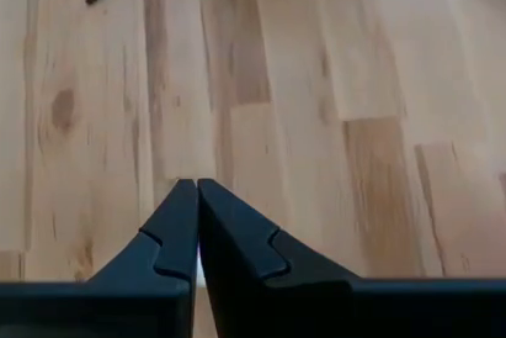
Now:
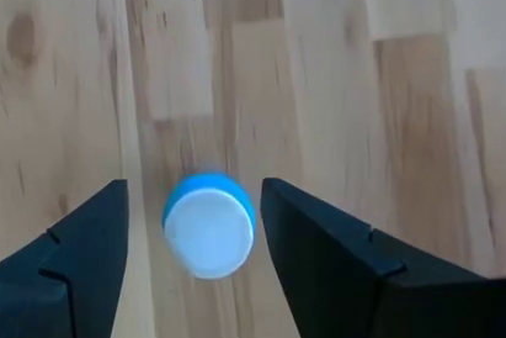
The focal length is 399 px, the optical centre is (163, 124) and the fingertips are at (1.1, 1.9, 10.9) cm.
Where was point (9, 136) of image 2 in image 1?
[47, 187]
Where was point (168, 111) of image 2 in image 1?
[178, 173]
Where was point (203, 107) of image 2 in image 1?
[208, 171]
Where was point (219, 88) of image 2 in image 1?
[220, 155]
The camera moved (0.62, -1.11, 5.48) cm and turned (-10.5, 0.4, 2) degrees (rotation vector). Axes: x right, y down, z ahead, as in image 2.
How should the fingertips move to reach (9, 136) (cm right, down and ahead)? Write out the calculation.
In image 1: (47, 187)
Lens distortion: small
With the camera's turn undone = (47, 187) rotated by (10.5, -0.4, -2) degrees = (46, 117)
Parallax in x = 46 - 9 = 37 px
Pixels from centre = 46 - 163 = -117 px
Depth = (focal length × move right - pixels from centre × move ahead) / parallax = (399 × 0.62 - (-117) × 5.48) / 37 = (247.38 - (-641.16)) / 37 = 888.54 / 37 = 24.0 cm
Right of the camera = (x - centre x) × depth / focal length = (9 - 163) × 24.0 / 399 = -9.3 cm
Down from the camera = (y - centre y) × depth / focal length = (136 - 124) × 24.0 / 399 = 0.7 cm
Offset = (right, down, depth) - fingertips = (-9.3, 0.7, 24.0) - (1.1, 1.9, 10.9) = (-10.4, -1.2, 13.1) cm
Is that point where the fingertips would close? no
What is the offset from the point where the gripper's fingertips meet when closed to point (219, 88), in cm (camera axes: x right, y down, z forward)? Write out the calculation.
In image 1: (220, 155)
Lens distortion: small
With the camera's turn undone = (220, 155) rotated by (10.5, -0.4, -2) degrees = (217, 80)
Parallax in y = 80 - 88 = -8 px, too small to triangulate
Estimated depth ≈ 22.2 cm
Right of the camera = (x - centre x) × depth / focal length = (219 - 163) × 22.2 / 399 = 3.1 cm
Down from the camera = (y - centre y) × depth / focal length = (88 - 124) × 22.2 / 399 = -2.0 cm
Offset = (right, down, depth) - fingertips = (3.1, -2.0, 22.2) - (1.1, 1.9, 10.9) = (2.0, -3.9, 11.3) cm
Is that point where the fingertips would close? no
